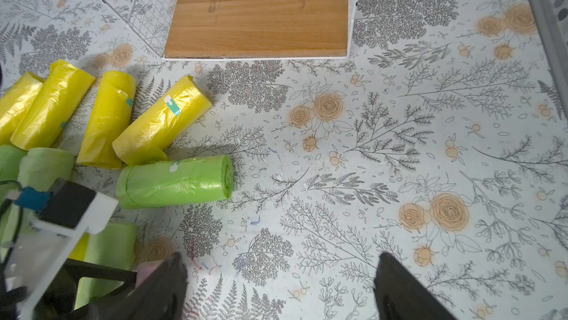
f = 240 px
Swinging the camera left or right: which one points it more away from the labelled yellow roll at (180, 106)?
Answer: Right
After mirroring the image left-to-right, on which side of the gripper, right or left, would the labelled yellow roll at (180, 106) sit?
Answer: Right
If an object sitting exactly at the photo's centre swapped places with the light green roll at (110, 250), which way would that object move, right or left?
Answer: Left
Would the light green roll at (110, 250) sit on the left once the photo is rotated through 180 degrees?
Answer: No
